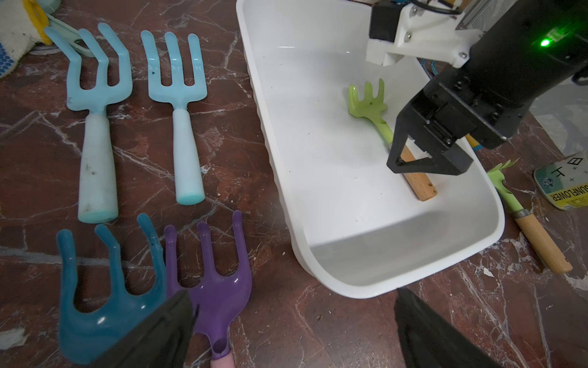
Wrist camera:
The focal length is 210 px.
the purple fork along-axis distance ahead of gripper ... 6 cm
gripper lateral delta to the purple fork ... left: 6 cm
